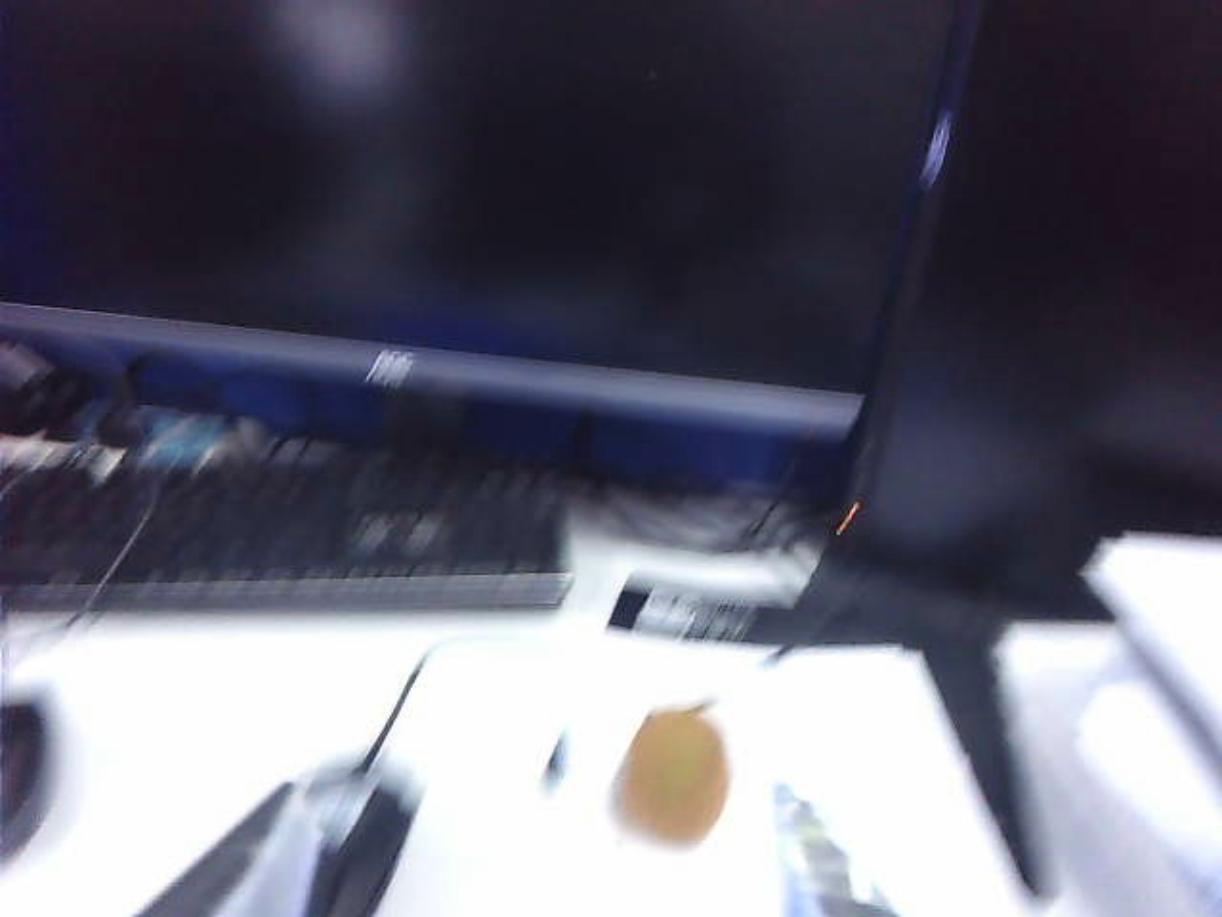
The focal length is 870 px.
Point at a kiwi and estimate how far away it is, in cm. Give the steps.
Location: (673, 774)
Edges: (626, 751), (727, 791)
Apparent size = sqrt((727 - 626)**2 + (791 - 751)**2) = 109 px
Real size ~ 5.0 cm
Depth = focal length * real size / apparent size = 870 * 5.0 / 109 = 39.9 cm
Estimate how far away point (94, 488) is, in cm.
58.6
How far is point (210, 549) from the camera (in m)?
0.552
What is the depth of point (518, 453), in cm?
69.0
